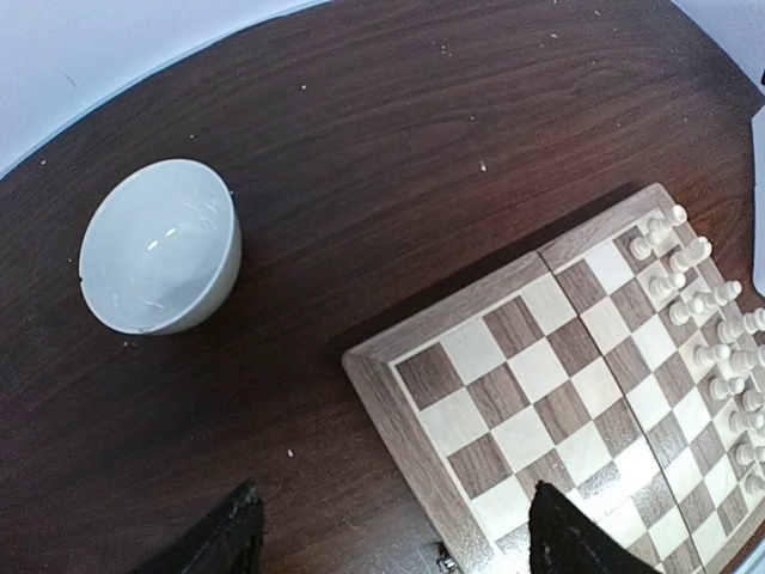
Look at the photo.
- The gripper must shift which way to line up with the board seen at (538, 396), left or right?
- That's right.
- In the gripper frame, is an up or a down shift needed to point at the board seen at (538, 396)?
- It's down in the gripper's frame.
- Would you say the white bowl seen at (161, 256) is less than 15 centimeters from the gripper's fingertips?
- No.
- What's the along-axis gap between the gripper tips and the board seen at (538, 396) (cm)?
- Estimated 12.0 centimeters.
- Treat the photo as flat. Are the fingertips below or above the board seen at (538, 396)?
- The fingertips appear below the board seen at (538, 396) in the photo.
